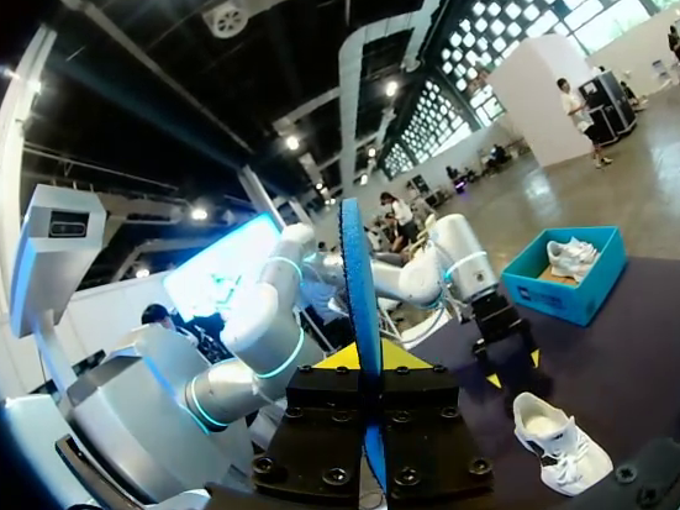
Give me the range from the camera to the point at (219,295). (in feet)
5.9

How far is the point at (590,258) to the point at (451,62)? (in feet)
25.3

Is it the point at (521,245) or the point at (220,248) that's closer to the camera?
point at (220,248)

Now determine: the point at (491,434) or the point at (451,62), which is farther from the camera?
point at (451,62)

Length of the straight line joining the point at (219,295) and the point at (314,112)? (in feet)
19.1

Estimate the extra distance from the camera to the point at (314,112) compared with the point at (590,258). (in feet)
18.1

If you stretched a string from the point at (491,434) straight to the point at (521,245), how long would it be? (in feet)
9.9

